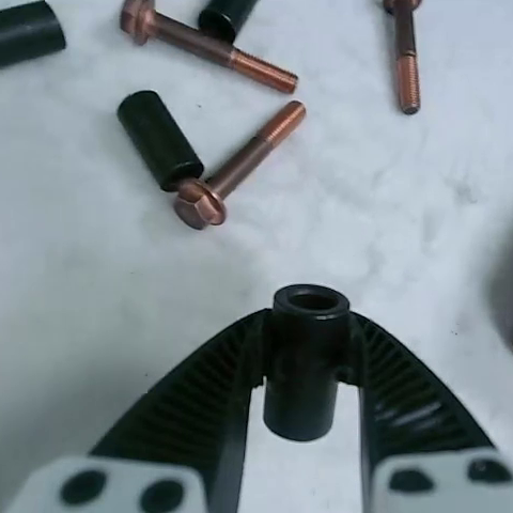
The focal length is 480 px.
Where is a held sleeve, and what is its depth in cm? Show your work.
Pixel: (309, 369)
Edges: (303, 442), (316, 285)
Span in pixels = √((316 − 303)² + (442 − 285)²) = 158 px
Physical span ≈ 4.1 cm
Distance from the camera = focal length × physical span ÷ span in pixels = 480 × 4.1 ÷ 158 = 12.5 cm
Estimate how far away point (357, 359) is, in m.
0.12
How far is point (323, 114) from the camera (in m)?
0.22
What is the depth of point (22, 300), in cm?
15.2
